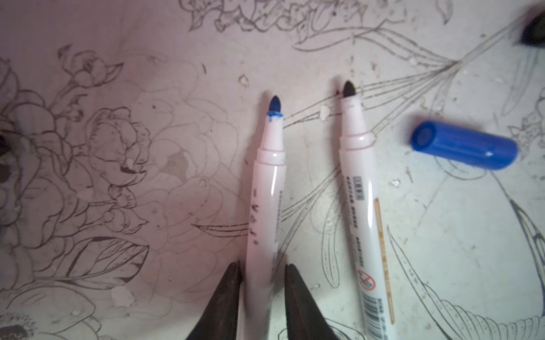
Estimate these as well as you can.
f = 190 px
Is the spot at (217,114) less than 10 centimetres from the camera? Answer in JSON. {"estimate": true}
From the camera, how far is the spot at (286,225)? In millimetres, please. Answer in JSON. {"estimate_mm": 91}
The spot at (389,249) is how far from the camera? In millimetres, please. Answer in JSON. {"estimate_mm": 96}
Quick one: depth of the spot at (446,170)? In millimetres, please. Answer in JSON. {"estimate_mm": 89}
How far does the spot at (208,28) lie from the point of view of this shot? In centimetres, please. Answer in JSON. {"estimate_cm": 7.6}
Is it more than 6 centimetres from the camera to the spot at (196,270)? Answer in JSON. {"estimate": true}
